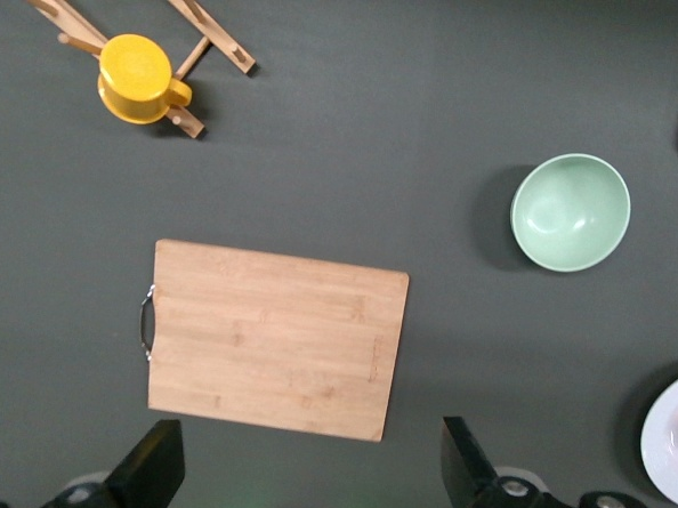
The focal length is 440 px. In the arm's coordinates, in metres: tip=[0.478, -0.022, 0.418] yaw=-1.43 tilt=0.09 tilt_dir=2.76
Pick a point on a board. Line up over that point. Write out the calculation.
Board: at (276, 338)
Where the gripper would land: (347, 274)
Gap right in the picture ≈ -0.096 m
Gap up in the picture ≈ -0.085 m
Picture right, in the arm's axes = (cos(yaw), sin(yaw)) = (cos(-1.43), sin(-1.43)) = (0.140, -0.990)
Picture up, in the arm's axes = (-sin(yaw), cos(yaw)) = (0.990, 0.140)
Move = gap right × picture right + gap up × picture up = -0.096 × (0.140, -0.990) + (-0.085) × (0.990, 0.140) = (-0.098, 0.083) m
Goal = tip + move = (0.478, -0.022) + (-0.098, 0.083) = (0.380, 0.061) m
Distance to move = √((-0.098)² + 0.083²) = 0.128 m
Lined up to begin with (within 0.02 m)? 0.128 ≥ 0.02, so no
